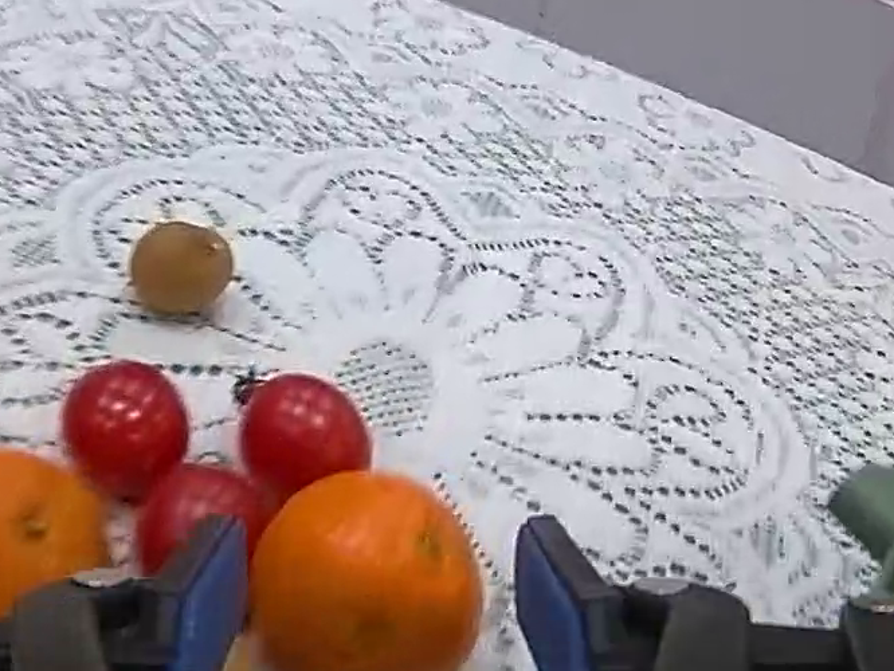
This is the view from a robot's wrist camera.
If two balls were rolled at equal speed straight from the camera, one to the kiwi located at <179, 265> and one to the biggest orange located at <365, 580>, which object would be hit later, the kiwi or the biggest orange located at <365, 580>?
The kiwi.

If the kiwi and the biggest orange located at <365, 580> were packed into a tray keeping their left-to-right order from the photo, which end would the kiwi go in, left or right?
Left.

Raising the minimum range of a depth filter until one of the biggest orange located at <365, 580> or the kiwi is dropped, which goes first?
The biggest orange.

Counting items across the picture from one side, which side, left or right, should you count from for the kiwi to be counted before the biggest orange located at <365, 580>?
Left.

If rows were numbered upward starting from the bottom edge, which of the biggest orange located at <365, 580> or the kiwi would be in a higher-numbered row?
The kiwi.

